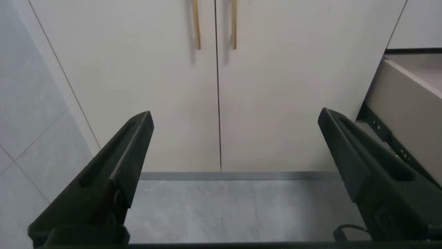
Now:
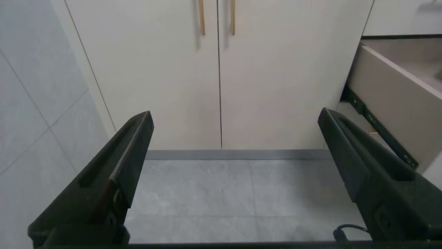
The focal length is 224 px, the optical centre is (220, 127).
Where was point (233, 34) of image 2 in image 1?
[234, 48]
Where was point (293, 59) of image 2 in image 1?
[304, 75]
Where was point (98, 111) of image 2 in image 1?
[81, 131]
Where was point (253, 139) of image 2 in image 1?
[256, 161]
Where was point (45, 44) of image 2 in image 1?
[9, 61]
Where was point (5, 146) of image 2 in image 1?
out of view
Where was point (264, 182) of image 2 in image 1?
[268, 207]
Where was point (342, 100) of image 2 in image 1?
[359, 119]
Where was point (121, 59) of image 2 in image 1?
[103, 76]
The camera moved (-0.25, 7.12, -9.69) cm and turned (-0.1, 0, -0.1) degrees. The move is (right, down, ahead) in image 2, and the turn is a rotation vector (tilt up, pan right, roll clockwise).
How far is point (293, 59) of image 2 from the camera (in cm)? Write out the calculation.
Same point in image 1: (304, 75)
Lens distortion: small
Corrected for the turn = (304, 75) rotated by (0.1, 0, 0.1) degrees = (304, 75)
Shift in y = 75 - 59 = 16 px
Pixels from centre = 75 - 127 = -52 px
Depth = (focal length * move down - pixels from centre * move ahead) / shift = (224 * 7.12 - (-52) * (-9.69)) / 16 = (1594.88 - 503.88) / 16 = 1091 / 16 = 68.2 cm
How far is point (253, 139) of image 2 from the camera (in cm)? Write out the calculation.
Same point in image 1: (256, 161)
Lens distortion: small
Corrected for the turn = (256, 161) rotated by (0.1, 0, 0.1) degrees = (256, 161)
Shift in y = 161 - 139 = 22 px
Pixels from centre = 161 - 127 = 34 px
Depth = (focal length * move down - pixels from centre * move ahead) / shift = (224 * 7.12 - 34 * (-9.69)) / 22 = (1594.88 - (-329.46)) / 22 = 1924.34 / 22 = 87.5 cm
